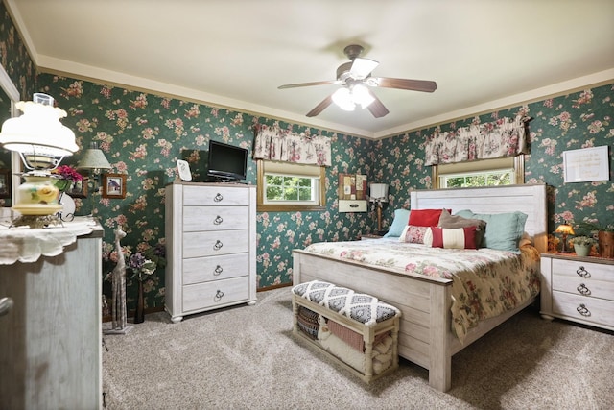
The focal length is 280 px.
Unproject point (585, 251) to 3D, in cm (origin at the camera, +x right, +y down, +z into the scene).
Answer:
(264, 44, 270)

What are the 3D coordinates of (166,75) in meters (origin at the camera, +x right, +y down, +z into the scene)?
(-1.44, -1.33, 2.93)

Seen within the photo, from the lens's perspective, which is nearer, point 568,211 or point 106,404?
point 106,404

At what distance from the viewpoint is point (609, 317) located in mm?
2480

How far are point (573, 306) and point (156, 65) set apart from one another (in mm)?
4565

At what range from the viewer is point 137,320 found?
277 cm

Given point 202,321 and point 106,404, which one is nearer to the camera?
point 106,404

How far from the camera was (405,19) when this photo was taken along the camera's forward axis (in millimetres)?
2020

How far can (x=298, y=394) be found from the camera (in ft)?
5.58

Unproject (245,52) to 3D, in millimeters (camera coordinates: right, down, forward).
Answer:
(-536, -1320, 2465)

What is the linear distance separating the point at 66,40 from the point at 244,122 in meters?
1.83

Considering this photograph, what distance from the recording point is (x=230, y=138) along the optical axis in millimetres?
3629

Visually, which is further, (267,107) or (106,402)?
(267,107)

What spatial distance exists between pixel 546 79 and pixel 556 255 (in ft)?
6.02

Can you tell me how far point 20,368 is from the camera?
1.01 m

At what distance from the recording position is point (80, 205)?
2732 millimetres

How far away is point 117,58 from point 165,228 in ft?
5.52

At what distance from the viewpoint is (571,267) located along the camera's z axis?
2.71 m

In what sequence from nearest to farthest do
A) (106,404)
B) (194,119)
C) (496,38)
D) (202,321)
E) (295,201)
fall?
(106,404) → (496,38) → (202,321) → (194,119) → (295,201)

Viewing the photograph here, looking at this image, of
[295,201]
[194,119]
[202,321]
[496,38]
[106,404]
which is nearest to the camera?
[106,404]

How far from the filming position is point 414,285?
1902 millimetres

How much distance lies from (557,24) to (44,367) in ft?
11.6

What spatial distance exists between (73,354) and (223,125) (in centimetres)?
294
